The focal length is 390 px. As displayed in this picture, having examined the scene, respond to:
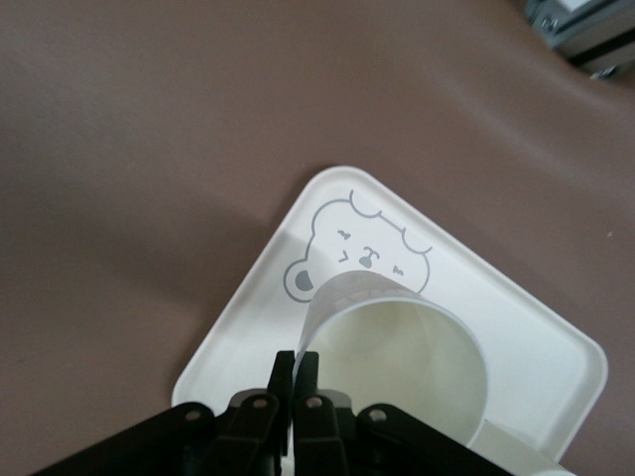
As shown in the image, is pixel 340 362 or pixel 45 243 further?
pixel 45 243

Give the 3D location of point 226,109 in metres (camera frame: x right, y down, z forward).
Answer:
(-0.064, -0.091, 0.262)

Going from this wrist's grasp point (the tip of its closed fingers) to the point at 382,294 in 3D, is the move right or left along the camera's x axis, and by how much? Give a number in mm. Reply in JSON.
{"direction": "right", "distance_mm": 35}

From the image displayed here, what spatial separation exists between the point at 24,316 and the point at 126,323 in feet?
0.20

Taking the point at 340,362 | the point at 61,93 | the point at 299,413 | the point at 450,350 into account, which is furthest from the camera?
the point at 61,93

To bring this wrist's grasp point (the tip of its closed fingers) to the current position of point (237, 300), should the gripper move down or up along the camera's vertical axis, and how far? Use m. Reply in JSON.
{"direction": "up", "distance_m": 0.021}

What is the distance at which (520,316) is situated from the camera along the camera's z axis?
314 mm

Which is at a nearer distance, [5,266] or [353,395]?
[353,395]

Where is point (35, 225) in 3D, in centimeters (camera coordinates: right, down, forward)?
(-18.4, -1.1, 24.6)

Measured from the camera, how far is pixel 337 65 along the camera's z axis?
27.4cm

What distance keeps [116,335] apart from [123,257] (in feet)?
0.18

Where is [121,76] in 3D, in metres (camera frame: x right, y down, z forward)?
(-0.130, -0.108, 0.248)

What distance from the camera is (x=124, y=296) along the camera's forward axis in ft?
0.85

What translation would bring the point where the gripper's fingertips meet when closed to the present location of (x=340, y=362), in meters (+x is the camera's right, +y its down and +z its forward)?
(0.022, 0.007, 0.056)

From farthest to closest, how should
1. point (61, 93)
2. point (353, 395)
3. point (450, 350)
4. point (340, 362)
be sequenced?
1. point (61, 93)
2. point (340, 362)
3. point (353, 395)
4. point (450, 350)

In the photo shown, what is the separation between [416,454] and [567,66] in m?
0.34

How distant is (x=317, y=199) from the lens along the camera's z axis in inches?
10.77

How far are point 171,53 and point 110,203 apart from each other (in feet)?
0.35

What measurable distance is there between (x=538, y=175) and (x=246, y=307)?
25.3 centimetres

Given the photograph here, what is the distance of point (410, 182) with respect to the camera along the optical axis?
0.953 ft

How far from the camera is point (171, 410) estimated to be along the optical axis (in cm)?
11.3

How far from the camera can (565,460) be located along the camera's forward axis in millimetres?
337

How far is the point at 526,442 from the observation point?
0.33 metres

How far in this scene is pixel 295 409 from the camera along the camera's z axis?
11.7 cm

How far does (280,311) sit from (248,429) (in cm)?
17.5

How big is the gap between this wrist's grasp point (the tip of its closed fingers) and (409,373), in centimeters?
5.9
